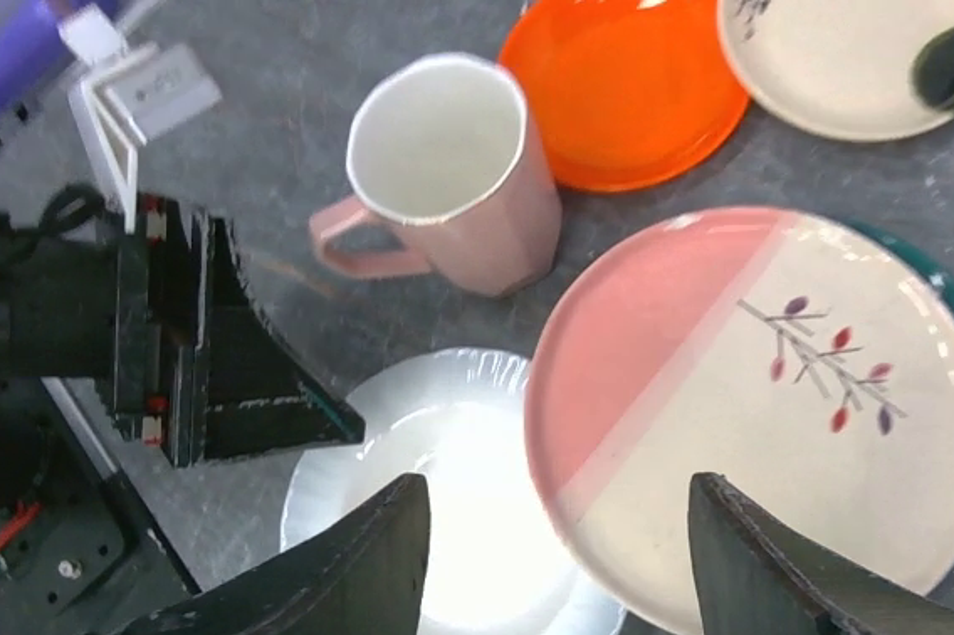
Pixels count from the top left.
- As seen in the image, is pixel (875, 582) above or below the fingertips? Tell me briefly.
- In the image, pixel (875, 582) is below the fingertips.
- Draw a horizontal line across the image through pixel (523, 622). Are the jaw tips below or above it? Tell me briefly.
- The jaw tips appear above pixel (523, 622) in the image.
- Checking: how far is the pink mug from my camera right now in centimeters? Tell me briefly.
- It's 37.1 cm away.
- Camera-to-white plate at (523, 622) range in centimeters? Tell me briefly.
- Maybe 34.8 cm.
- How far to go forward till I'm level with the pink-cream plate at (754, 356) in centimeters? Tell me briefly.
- About 15.3 cm along the axis.
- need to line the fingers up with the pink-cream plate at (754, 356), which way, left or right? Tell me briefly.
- Right!
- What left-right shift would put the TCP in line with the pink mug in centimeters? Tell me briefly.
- Roughly 5.9 cm left for the pink mug.
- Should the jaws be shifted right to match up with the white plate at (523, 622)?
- no
